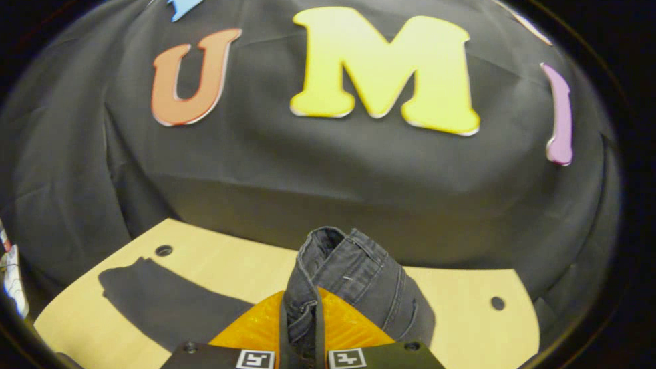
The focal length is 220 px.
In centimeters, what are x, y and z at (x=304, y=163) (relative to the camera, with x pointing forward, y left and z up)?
(41.7, 4.4, 4.7)

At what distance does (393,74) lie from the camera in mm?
339

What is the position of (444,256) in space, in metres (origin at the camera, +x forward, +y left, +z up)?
(0.446, -0.296, -0.189)

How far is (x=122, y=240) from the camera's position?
0.51m

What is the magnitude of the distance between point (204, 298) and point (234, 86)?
1.652 ft

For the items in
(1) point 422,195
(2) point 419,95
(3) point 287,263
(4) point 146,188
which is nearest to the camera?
(2) point 419,95

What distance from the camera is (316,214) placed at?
1.488 feet

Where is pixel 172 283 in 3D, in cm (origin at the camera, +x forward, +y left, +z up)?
(30.8, 31.8, -22.9)

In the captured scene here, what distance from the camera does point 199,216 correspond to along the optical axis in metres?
0.53

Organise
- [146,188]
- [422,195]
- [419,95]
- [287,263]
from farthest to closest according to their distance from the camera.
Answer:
1. [146,188]
2. [287,263]
3. [422,195]
4. [419,95]

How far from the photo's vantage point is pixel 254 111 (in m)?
0.41

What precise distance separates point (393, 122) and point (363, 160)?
100mm

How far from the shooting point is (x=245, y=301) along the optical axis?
0.31m

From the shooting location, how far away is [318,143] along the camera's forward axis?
0.40 m

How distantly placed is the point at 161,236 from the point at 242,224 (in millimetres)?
281

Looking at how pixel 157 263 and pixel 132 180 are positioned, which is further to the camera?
pixel 132 180

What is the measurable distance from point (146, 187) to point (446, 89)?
886mm

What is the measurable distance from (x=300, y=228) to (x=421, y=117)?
1.209ft

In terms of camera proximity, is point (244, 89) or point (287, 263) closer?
point (244, 89)

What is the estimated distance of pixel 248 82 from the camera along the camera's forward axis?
389 millimetres

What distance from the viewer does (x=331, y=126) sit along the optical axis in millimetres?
392

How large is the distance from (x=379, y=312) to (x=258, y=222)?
41.3 centimetres

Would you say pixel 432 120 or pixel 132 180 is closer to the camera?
pixel 432 120
